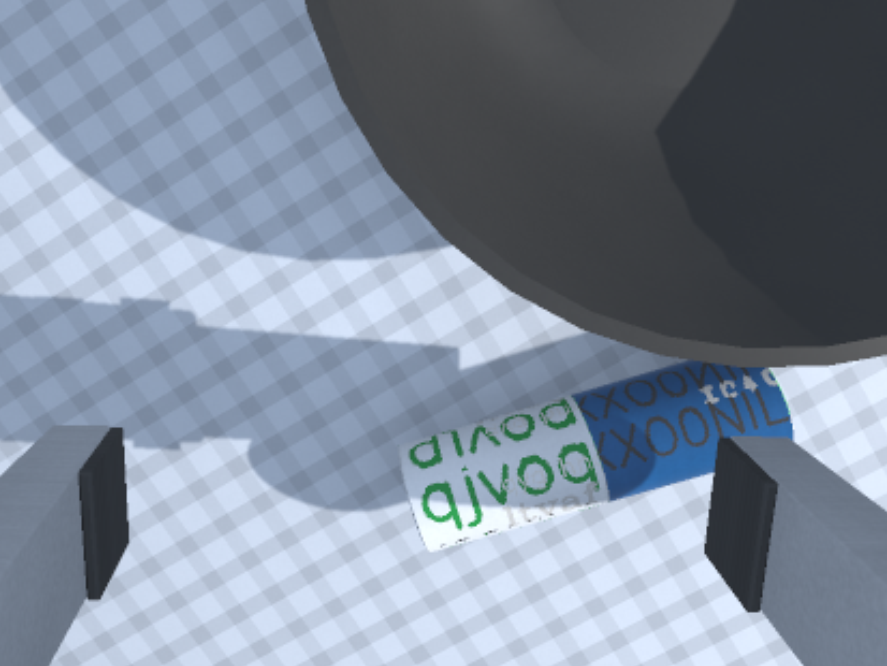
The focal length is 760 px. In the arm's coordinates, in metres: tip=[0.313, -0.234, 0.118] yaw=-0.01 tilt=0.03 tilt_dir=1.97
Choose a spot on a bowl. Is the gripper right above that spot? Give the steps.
Bowl: at (694, 24)
Going straight down, the gripper lands at: (408, 413)
Error right in the picture ≈ 0.049 m
Error up in the picture ≈ 0.078 m
Picture right, in the arm's axes = (cos(yaw), sin(yaw)) = (cos(-0.01), sin(-0.01)) = (1.000, -0.010)
Picture up, in the arm's axes = (-sin(yaw), cos(yaw)) = (0.010, 1.000)
Move = error right · picture right + error up · picture up = 0.049 · (1.000, -0.010) + 0.078 · (0.010, 1.000) = (0.050, 0.078) m
New position = tip + move = (0.313, -0.234) + (0.050, 0.078) = (0.363, -0.156) m
Distance to move = √(0.050² + 0.078²) = 0.093 m
Lined up (within 0.02 m)? 0.093 ≥ 0.02, so no
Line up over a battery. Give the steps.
Battery: at (585, 450)
Going straight down, the gripper lands at: (408, 413)
Error right in the picture ≈ 0.031 m
Error up in the picture ≈ 0.002 m
Picture right, in the arm's axes = (cos(yaw), sin(yaw)) = (cos(-0.01), sin(-0.01)) = (1.000, -0.010)
Picture up, in the arm's axes = (-sin(yaw), cos(yaw)) = (0.010, 1.000)
Move = error right · picture right + error up · picture up = 0.031 · (1.000, -0.010) + 0.002 · (0.010, 1.000) = (0.031, 0.002) m
New position = tip + move = (0.313, -0.234) + (0.031, 0.002) = (0.344, -0.232) m
Distance to move = √(0.031² + 0.002²) = 0.031 m
Already lined up (within 0.02 m)? 0.031 ≥ 0.02, so no
